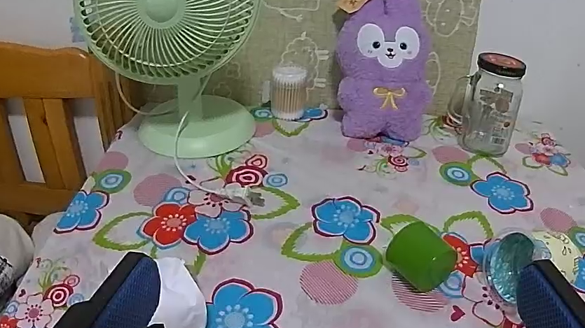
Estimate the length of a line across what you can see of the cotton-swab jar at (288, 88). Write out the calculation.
True span ≈ 8.6 cm
Edges: (286, 119), (290, 64)
Apparent span = √((290 - 286)² + (119 - 64)²) = 55 px
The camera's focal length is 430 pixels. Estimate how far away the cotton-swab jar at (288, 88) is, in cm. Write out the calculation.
Distance from the camera = focal length · true span / apparent span = 430 · 8.6 / 55 = 67.2 cm
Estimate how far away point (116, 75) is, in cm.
60.3
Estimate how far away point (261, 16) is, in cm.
64.7
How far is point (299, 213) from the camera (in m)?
0.468
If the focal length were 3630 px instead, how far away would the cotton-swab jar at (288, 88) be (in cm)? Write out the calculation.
Distance from the camera = focal length · true span / apparent span = 3630 · 8.6 / 55 = 567.6 cm
